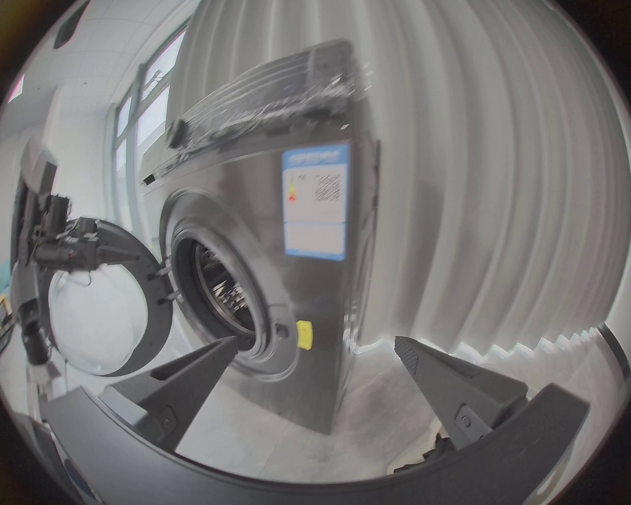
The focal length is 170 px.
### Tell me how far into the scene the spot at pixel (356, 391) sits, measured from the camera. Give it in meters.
0.52 m

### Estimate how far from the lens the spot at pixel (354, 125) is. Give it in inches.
5 in

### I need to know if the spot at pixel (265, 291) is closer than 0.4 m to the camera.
Yes

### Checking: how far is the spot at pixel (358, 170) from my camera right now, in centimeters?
15 cm

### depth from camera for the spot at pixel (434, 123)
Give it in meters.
0.38 m

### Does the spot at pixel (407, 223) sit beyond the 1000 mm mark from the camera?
No

